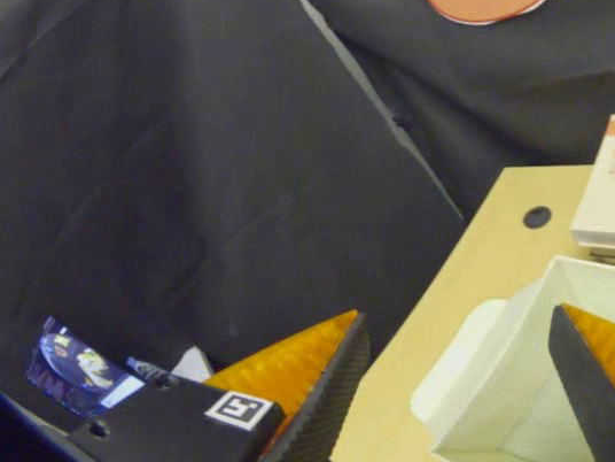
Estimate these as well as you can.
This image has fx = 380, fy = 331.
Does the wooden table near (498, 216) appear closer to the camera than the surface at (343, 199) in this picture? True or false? True.
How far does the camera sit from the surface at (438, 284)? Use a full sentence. Seen from the camera, the surface at (438, 284) lies at a depth of 63.8 cm.
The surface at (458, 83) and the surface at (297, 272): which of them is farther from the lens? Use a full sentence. Of the surface at (458, 83) and the surface at (297, 272), the more remote from the camera is the surface at (297, 272).
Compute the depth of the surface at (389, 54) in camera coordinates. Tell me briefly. The surface at (389, 54) sits 75.8 cm from the camera.
